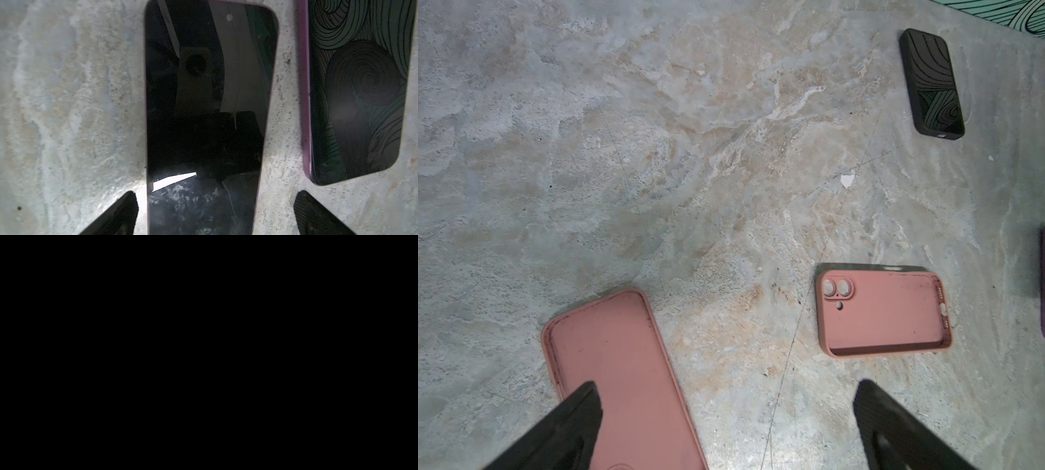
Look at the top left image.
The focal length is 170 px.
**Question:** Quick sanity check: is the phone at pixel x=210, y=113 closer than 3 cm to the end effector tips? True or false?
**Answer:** False.

